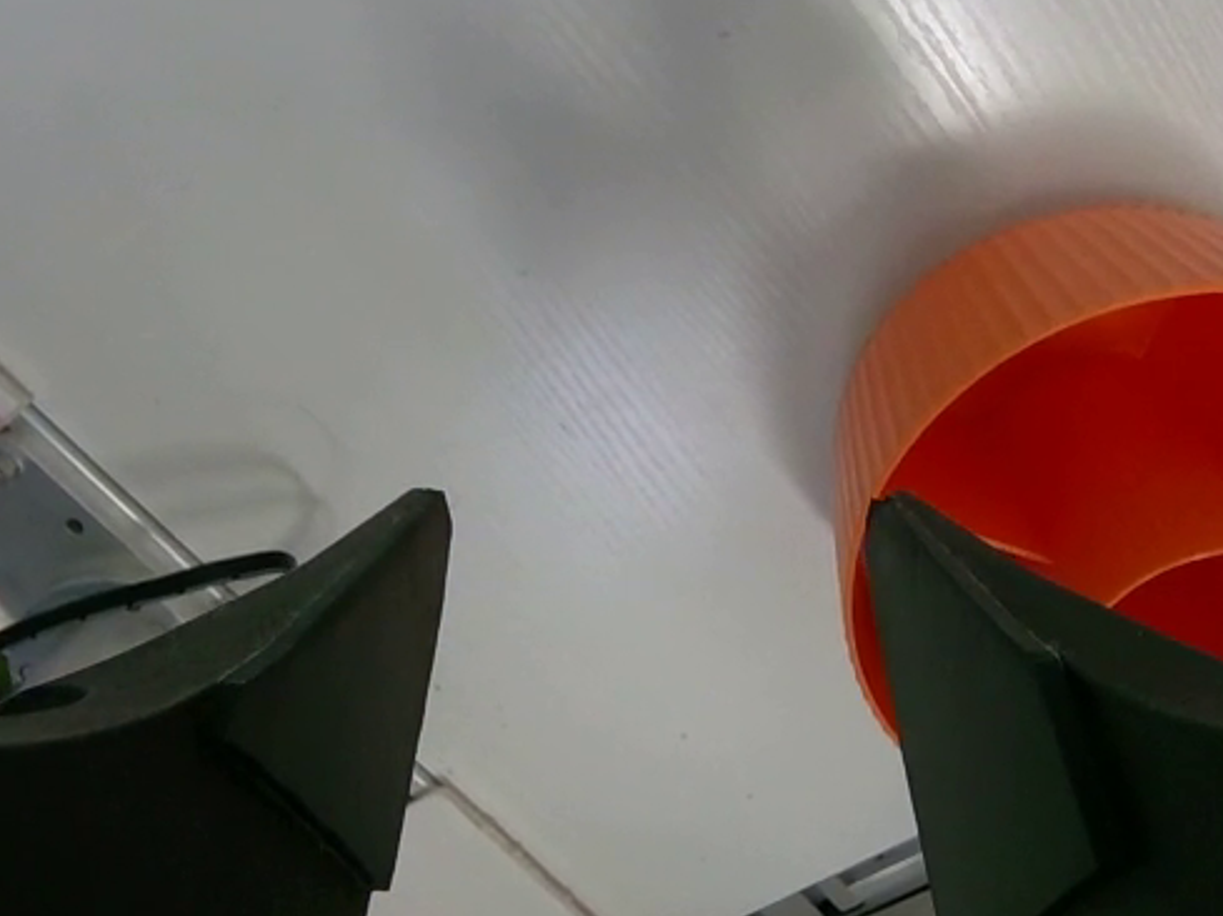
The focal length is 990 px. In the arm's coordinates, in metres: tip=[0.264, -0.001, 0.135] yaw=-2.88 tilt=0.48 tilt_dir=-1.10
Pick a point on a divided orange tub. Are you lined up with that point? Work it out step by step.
Divided orange tub: at (1141, 396)
Going straight down, the gripper lands at: (714, 249)
Gap right in the picture: about 0.109 m
Gap up in the picture: about -0.021 m
Picture right, in the arm's axes = (cos(yaw), sin(yaw)) = (cos(-2.88), sin(-2.88)) = (-0.966, -0.259)
Picture up, in the arm's axes = (-sin(yaw), cos(yaw)) = (0.259, -0.966)
Move = gap right * picture right + gap up * picture up = 0.109 * (-0.966, -0.259) + (-0.021) * (0.259, -0.966) = (-0.111, -0.008) m
New position = tip + move = (0.264, -0.001) + (-0.111, -0.008) = (0.153, -0.009) m
Length of the move = sqrt((-0.111)^2 + (-0.008)^2) = 0.111 m
Lined up (within 0.02 m)? 0.111 >= 0.02, so no
